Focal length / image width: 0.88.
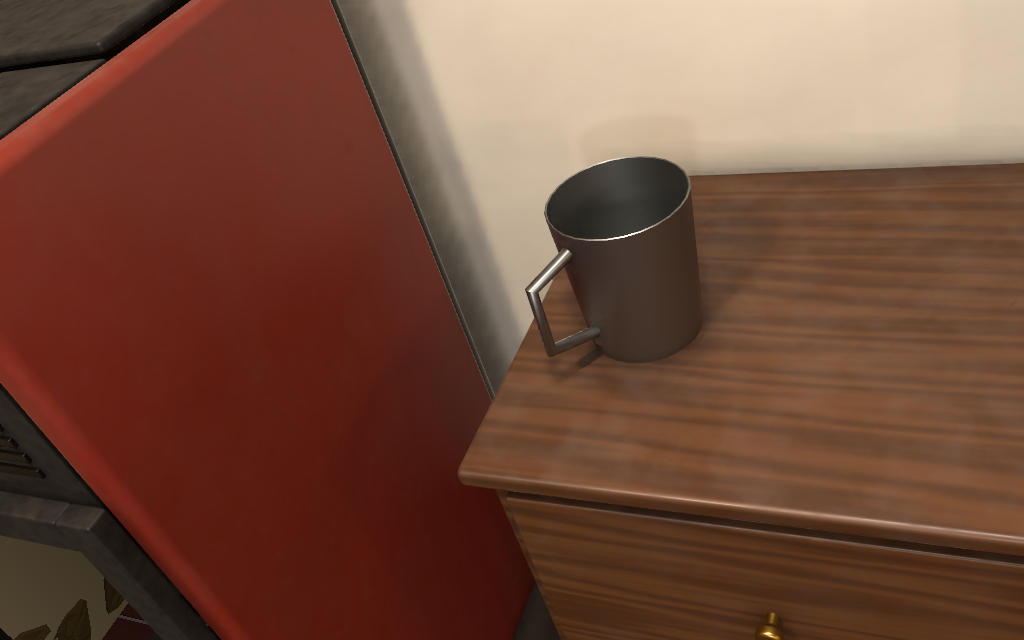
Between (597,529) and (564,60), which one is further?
(564,60)

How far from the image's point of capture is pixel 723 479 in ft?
2.36

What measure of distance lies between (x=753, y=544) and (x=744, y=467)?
0.218 ft

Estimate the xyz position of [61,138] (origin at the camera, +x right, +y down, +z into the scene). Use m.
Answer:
(-0.323, -0.130, 0.651)

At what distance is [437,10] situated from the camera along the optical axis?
104.7 centimetres

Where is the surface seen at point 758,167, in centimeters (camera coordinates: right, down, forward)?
(28.1, -17.4, 103.7)

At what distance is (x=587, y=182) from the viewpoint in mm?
852

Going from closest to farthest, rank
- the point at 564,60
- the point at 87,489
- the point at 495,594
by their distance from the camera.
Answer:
the point at 87,489
the point at 564,60
the point at 495,594

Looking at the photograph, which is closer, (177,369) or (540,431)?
(177,369)

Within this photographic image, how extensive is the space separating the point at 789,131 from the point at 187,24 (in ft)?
2.04

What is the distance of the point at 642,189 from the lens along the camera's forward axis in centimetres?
85.5

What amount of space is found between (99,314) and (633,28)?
0.61 meters

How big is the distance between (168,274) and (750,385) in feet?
1.64

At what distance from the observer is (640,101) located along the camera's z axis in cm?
103.3

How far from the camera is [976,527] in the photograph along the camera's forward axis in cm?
62.9

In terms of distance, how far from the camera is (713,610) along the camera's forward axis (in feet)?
2.70

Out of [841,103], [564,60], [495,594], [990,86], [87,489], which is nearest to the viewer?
[87,489]

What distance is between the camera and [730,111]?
3.288ft

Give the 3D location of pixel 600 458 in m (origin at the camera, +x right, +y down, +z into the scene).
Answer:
(0.075, 0.118, 0.771)

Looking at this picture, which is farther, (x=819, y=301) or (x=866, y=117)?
(x=866, y=117)

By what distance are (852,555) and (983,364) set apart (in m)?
0.19

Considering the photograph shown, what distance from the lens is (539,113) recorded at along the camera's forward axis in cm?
109.2

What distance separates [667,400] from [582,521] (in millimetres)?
130
